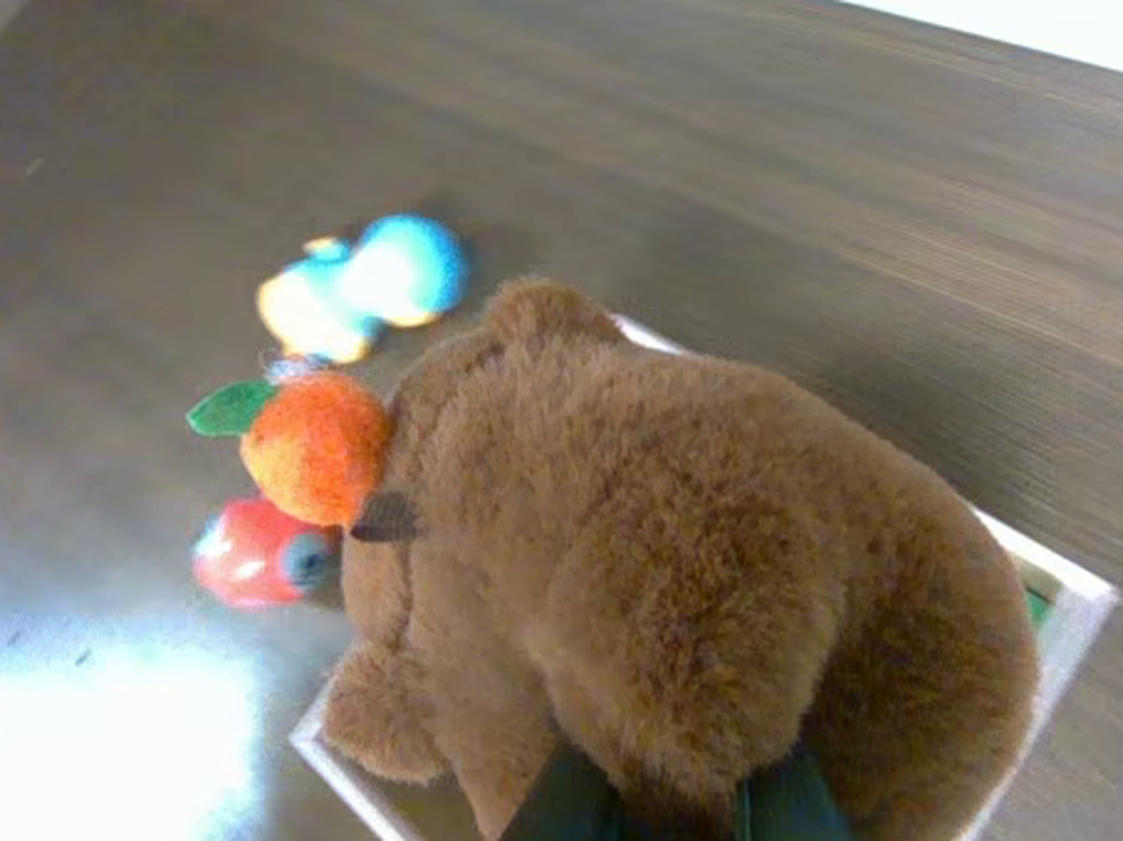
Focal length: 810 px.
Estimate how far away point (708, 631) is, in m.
0.075
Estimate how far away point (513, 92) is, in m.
0.511
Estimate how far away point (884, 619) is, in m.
0.084
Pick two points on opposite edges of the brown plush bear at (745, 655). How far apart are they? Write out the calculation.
Physical size ~ 7.6 cm
Endpoints: (413, 517), (1016, 769)
Size in the image = sqrt((1016 - 413)**2 + (769 - 517)**2) = 654 px
